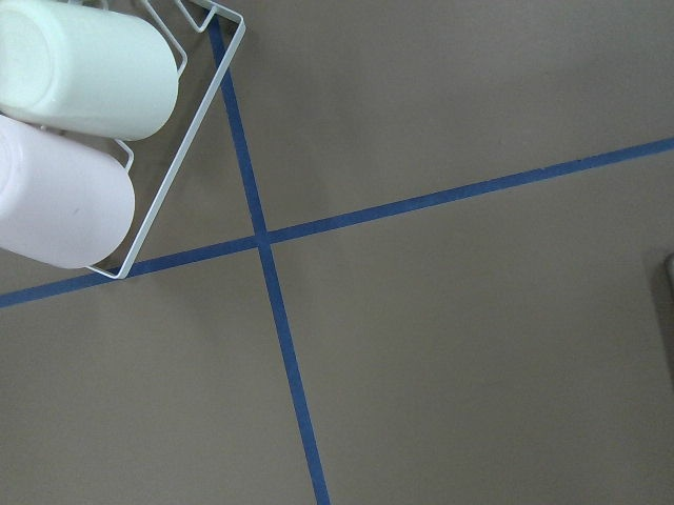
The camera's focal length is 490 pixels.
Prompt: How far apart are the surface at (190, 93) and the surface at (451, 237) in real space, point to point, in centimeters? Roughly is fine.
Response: 24

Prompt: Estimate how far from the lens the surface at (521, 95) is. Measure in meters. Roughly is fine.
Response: 0.40

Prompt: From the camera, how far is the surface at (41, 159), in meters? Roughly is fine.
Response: 0.23

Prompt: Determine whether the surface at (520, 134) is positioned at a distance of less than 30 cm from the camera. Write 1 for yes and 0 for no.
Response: 0

